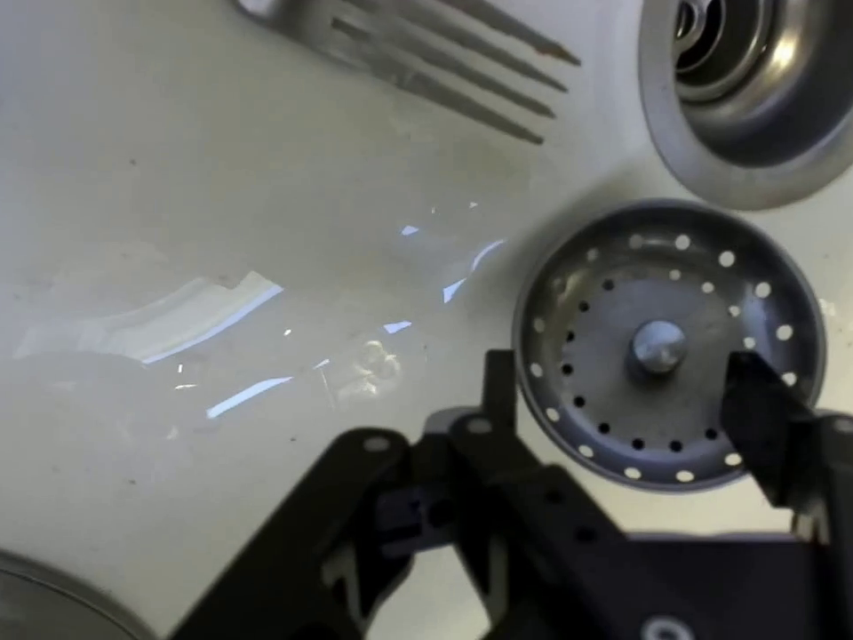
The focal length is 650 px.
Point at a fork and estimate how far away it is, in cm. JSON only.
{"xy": [375, 34], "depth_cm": 14.8}
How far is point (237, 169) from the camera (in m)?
0.151
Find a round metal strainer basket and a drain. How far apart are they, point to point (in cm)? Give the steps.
Round metal strainer basket: at (667, 290), depth ≈ 19.4 cm
Drain: at (774, 90), depth ≈ 22.3 cm
Gap across the image ≈ 8.2 cm
Depth gap = 22.3 - 19.4 = 2.9 cm
Total distance = sqrt(gap across the image^2 + depth gap^2) = sqrt(8.2^2 + 2.9^2) = 8.7 cm
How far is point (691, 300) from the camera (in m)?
0.194
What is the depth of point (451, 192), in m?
0.174
